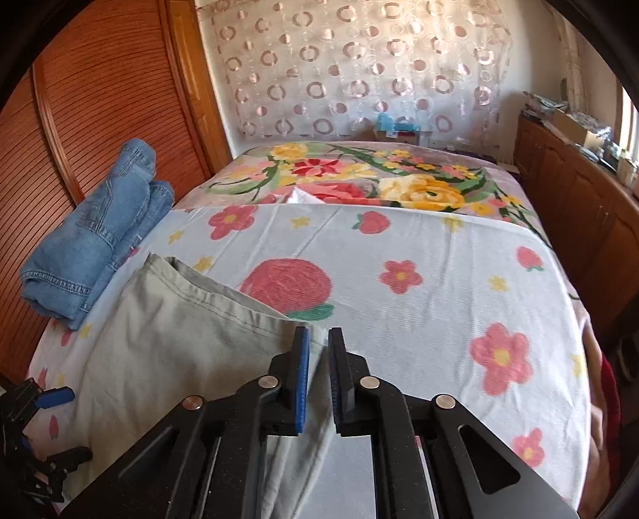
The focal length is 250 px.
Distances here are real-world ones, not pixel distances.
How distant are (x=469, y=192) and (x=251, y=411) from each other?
1.000 metres

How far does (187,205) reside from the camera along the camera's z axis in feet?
2.763

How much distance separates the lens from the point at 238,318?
186 millimetres

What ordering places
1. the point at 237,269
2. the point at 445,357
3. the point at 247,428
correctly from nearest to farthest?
the point at 247,428
the point at 445,357
the point at 237,269

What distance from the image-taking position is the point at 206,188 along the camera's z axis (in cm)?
92.6

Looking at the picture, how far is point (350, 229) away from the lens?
0.254 metres

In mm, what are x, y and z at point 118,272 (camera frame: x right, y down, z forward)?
(-239, -18, 262)

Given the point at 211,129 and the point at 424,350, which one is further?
the point at 211,129

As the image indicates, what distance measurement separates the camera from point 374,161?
0.967 metres

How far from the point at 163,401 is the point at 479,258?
0.293 m

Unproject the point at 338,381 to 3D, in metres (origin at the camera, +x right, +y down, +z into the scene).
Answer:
(0.010, 0.034, 0.089)

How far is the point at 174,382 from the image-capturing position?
0.526ft

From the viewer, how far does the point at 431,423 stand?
0.068m

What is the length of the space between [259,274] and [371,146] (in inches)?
44.64

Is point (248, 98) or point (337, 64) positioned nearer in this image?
point (337, 64)

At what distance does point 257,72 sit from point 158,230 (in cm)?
193.3

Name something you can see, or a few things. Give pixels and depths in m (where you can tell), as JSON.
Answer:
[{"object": "wooden slatted wardrobe", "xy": [79, 120]}, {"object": "floral blanket", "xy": [360, 179], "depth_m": 0.858}, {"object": "wooden dresser", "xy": [580, 208]}]

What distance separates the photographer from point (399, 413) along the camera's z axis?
2.72 inches
